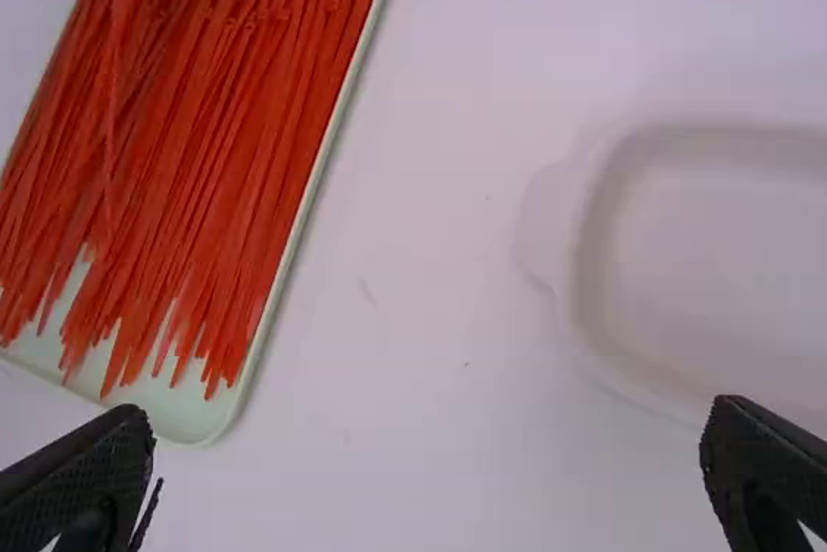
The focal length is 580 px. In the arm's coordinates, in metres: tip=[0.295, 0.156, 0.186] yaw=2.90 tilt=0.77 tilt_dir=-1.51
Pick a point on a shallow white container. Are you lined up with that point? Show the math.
Shallow white container: pixel (710, 236)
Going straight down, the gripper lands at: (550, 401)
Offset right in the image: about 0.086 m
Offset up in the image: about 0.081 m
Image right, in the arm's axes = (cos(yaw), sin(yaw)) = (cos(2.90), sin(2.90)) = (-0.971, 0.239)
Image up, in the arm's axes = (-sin(yaw), cos(yaw)) = (-0.239, -0.971)
Move = offset right * image right + offset up * image up = 0.086 * (-0.971, 0.239) + 0.081 * (-0.239, -0.971) = (-0.103, -0.058) m
Goal = tip + move = (0.295, 0.156) + (-0.103, -0.058) = (0.192, 0.098) m
Distance to move = sqrt((-0.103)^2 + (-0.058)^2) = 0.118 m
Lined up (within 0.02 m)? 0.118 >= 0.02, so no
